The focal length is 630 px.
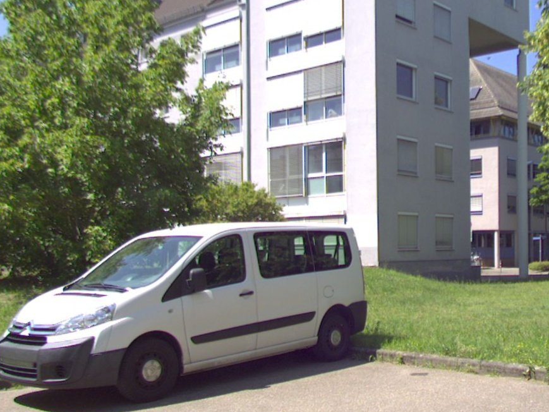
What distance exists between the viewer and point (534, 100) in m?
15.6

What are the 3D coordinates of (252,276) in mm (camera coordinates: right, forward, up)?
(-249, 7669, -829)

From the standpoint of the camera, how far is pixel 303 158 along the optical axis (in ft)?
89.5

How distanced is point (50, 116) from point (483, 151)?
41.0m

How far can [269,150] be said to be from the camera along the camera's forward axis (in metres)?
28.7

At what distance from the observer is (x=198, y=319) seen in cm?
706

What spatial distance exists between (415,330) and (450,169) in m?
20.4

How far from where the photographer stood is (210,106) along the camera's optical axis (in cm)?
1466

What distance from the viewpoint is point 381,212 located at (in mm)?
24684

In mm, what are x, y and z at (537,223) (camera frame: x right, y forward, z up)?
(23530, 53677, -1416)

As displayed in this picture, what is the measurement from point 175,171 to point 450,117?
16882 mm

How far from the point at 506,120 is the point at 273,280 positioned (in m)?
48.2

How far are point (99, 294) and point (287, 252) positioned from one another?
8.76 ft

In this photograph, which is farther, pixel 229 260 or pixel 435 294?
pixel 435 294

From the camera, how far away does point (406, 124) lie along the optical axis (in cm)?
2595

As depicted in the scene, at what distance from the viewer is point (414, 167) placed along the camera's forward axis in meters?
26.4

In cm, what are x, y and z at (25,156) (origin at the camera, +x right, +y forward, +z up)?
(-512, 1426, 97)

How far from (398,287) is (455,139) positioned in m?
13.5

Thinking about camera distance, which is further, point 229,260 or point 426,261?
point 426,261

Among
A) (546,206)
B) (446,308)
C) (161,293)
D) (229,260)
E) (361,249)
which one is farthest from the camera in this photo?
(546,206)

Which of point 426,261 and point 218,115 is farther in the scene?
point 426,261

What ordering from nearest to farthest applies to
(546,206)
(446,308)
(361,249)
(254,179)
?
(361,249) → (446,308) → (254,179) → (546,206)

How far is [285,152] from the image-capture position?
27952 millimetres
